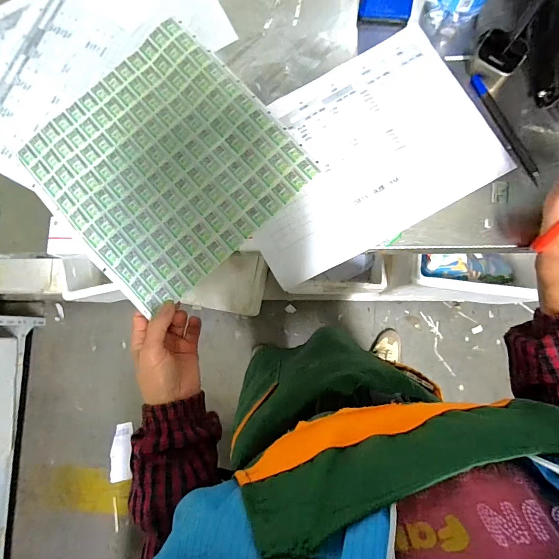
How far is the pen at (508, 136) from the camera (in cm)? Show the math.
Edges: (471, 75), (537, 182)
True size across the line of sight ≈ 14.5 cm
Apparent size = sqrt((537 - 471)^2 + (182 - 75)^2) = 126 px
Focal length ≈ 340 px
Distance = focal length * true size / apparent size = 340 * 14.5 / 126 = 39.1 cm
